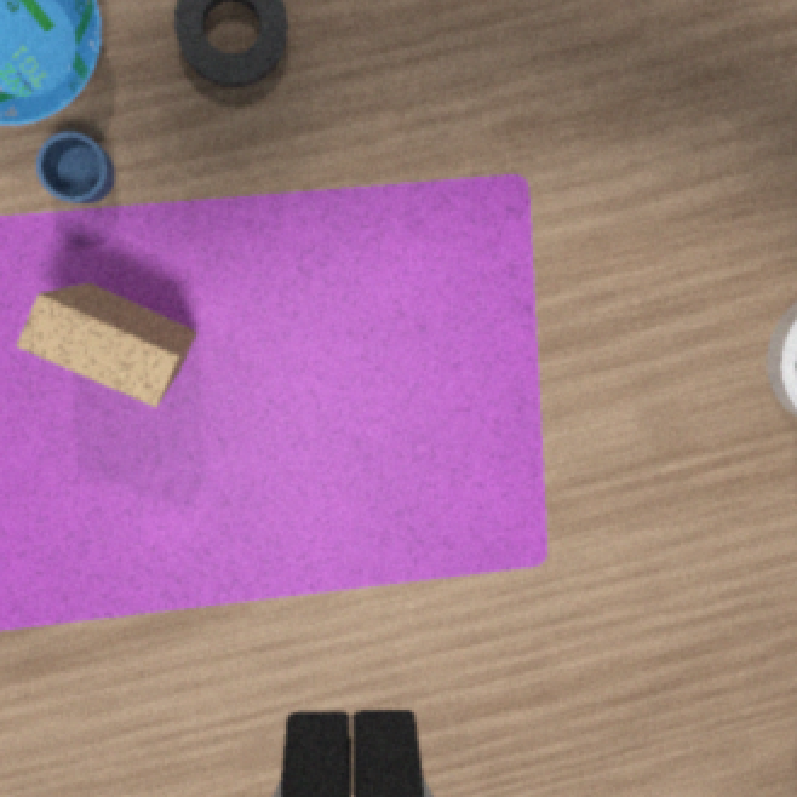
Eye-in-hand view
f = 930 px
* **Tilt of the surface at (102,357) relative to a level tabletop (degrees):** 0
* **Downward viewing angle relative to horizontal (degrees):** 78
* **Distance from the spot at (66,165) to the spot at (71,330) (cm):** 15.5
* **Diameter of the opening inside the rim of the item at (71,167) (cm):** 3.1
